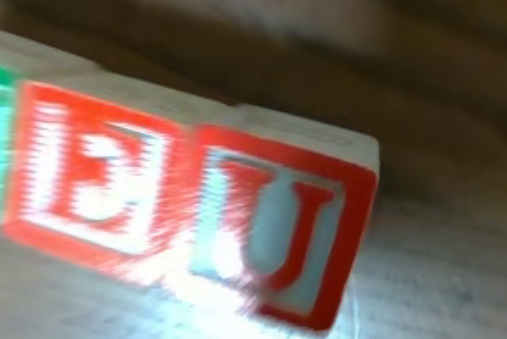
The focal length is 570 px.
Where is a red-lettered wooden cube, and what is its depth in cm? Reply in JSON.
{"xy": [104, 125], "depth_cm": 9.3}
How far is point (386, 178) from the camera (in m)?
0.115
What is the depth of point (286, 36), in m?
0.112
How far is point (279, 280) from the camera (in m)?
0.092
